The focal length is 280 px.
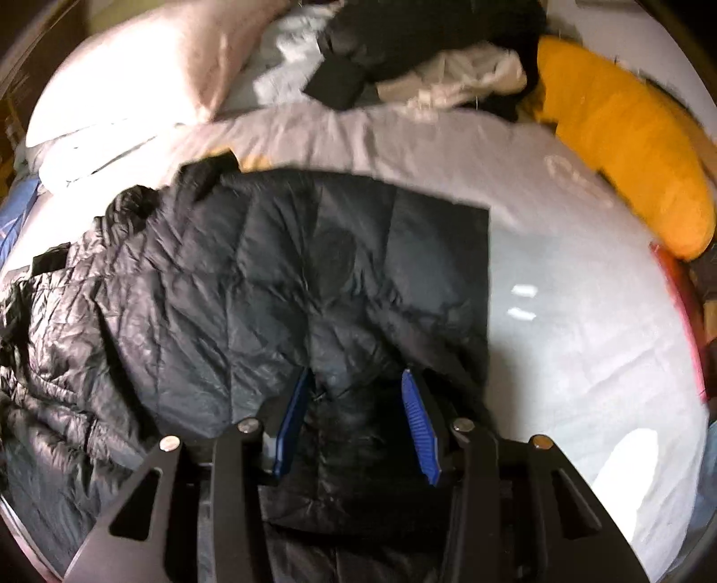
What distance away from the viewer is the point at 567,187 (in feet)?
0.889

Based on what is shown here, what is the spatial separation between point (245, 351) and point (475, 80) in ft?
1.824

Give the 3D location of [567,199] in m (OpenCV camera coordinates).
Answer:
(0.264, -0.130, 0.253)

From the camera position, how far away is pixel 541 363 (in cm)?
14.8

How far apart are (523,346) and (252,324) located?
16.6 cm

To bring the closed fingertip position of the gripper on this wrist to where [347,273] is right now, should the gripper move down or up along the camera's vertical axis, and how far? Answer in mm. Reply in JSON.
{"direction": "up", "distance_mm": 53}

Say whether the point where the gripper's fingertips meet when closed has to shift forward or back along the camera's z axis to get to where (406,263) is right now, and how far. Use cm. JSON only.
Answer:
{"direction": "forward", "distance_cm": 2.4}

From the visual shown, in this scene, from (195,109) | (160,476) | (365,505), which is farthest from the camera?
(195,109)

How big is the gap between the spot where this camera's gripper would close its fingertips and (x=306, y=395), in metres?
0.034

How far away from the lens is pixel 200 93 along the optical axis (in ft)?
1.023

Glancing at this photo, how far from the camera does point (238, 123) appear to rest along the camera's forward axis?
1.168 feet

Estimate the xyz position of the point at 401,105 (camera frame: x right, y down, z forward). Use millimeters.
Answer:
(74, -329, 372)

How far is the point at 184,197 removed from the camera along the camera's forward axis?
0.200 metres

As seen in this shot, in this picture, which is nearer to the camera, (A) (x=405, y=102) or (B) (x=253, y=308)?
(B) (x=253, y=308)

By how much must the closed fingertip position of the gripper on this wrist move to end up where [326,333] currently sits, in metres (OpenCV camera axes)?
(-0.017, -0.020, 0.011)

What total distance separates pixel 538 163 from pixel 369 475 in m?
0.430

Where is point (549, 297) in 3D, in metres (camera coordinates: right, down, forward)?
(0.147, -0.004, 0.174)

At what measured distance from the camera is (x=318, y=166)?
0.887 ft

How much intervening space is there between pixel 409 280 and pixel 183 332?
0.136 meters

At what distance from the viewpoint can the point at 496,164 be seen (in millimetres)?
282

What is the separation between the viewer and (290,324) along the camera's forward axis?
0.141m

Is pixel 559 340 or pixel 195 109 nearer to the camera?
pixel 559 340

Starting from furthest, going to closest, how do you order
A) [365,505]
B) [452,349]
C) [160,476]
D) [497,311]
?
[497,311]
[452,349]
[365,505]
[160,476]

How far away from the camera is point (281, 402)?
8.9 cm

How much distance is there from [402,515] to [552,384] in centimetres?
12.4

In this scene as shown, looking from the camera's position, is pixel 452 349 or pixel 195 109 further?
pixel 195 109

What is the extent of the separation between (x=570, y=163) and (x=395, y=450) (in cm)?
50.8
